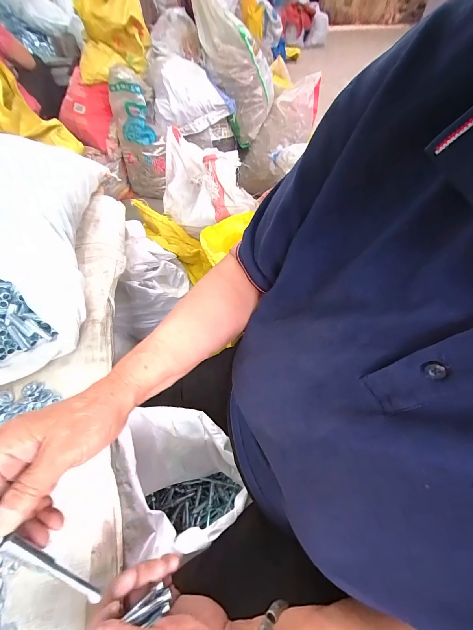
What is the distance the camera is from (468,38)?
145 mm

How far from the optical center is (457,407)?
6.14 inches

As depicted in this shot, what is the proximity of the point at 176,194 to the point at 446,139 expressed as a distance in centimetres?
88.3

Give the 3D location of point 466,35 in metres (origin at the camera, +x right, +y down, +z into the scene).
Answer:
(0.120, -0.146, 0.146)

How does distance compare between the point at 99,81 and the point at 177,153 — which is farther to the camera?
the point at 99,81

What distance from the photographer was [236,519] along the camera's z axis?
422 mm

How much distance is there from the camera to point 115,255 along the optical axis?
1.892ft

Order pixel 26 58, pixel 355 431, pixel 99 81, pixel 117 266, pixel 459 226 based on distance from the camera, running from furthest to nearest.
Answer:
pixel 26 58 > pixel 99 81 > pixel 117 266 > pixel 355 431 > pixel 459 226

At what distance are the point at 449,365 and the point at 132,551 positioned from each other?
473 millimetres

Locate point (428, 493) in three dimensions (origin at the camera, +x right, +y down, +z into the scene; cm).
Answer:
(11.7, 10.8, 17.0)

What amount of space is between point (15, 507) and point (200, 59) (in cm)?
178.8

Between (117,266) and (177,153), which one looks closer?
(117,266)

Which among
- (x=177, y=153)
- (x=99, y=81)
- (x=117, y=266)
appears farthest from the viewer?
(x=99, y=81)

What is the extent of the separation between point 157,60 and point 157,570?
1.82 m

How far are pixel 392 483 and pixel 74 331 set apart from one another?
43.7cm

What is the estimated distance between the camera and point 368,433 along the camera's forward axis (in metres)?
0.20

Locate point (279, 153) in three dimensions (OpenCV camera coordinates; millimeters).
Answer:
(136, -514, 892)

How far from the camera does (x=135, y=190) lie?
1583 millimetres

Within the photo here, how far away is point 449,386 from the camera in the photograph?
15.8 cm

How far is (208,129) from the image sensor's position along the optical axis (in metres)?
1.41

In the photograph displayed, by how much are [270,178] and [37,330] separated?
1.49m

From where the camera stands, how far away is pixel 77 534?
0.29 metres

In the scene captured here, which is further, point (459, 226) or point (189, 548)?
point (189, 548)
